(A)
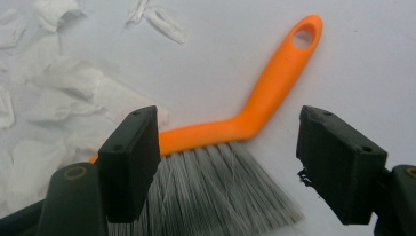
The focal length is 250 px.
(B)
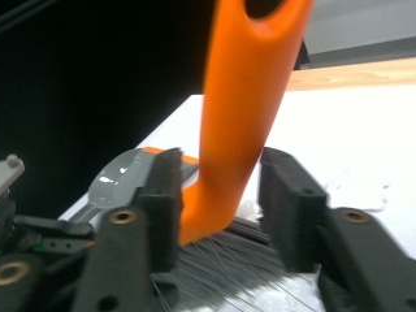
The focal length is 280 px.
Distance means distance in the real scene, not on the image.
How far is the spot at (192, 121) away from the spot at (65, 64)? 62.8 cm
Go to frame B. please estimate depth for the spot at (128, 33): 103.4 cm
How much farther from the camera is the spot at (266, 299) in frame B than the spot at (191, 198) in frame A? 6.3 cm
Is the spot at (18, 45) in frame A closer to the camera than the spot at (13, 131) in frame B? yes
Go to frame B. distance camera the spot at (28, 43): 84.7 cm
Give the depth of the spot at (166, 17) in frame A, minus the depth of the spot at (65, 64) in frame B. -70.5 cm
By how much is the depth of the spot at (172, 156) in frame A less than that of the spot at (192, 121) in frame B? 37.1 cm
